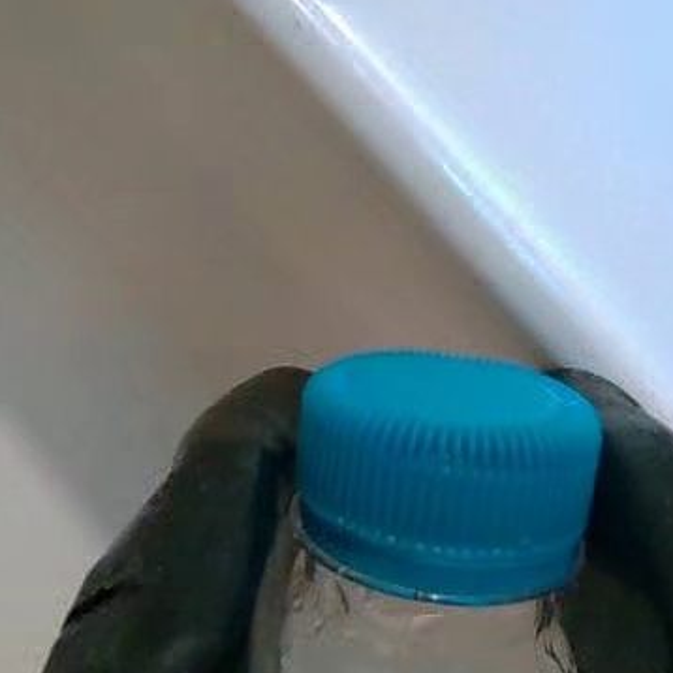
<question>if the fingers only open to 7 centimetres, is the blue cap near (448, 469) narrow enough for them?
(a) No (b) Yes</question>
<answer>(b) Yes</answer>
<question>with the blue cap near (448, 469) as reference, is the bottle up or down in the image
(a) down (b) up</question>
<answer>(a) down</answer>
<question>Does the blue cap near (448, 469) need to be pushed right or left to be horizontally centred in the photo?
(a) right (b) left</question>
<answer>(b) left</answer>
